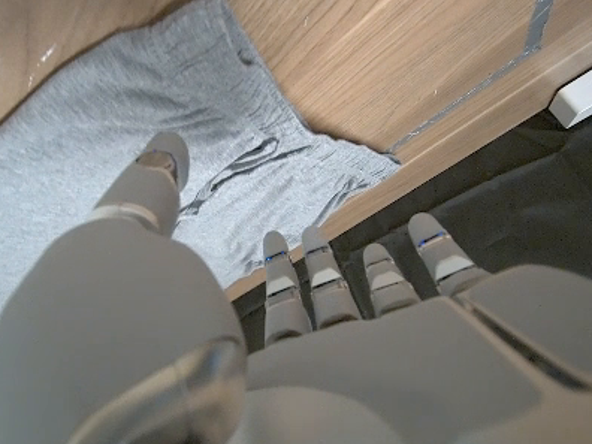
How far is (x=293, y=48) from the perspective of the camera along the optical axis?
24.0 cm

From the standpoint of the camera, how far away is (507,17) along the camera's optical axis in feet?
1.123

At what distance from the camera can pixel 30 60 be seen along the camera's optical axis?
0.503 feet

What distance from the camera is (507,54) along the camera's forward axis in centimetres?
40.5

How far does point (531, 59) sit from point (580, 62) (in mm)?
143

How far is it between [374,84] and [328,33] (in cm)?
9.7

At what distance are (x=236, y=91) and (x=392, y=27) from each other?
13.4cm

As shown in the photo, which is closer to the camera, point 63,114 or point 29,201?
point 63,114

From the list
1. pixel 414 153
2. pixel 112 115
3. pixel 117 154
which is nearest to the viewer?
pixel 112 115

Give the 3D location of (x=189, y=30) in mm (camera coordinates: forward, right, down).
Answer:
(165, -54, -87)

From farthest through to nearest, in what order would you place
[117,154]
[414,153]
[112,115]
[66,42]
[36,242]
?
[414,153], [36,242], [117,154], [112,115], [66,42]

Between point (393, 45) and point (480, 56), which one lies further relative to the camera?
point (480, 56)

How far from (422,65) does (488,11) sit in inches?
2.19

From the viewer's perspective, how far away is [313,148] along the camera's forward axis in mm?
322

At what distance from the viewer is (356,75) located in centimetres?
30.3

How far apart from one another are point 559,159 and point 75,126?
0.720 m

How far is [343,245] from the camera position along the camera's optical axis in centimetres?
76.9

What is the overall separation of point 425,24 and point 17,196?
1.077 ft

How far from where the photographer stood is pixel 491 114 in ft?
1.794

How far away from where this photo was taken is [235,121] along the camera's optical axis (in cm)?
24.6

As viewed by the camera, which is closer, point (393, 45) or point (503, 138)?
point (393, 45)

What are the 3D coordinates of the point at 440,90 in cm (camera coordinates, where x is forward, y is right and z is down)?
(40.4, 15.3, -13.1)

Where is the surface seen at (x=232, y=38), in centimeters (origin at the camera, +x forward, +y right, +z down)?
(20.0, -3.9, -10.0)
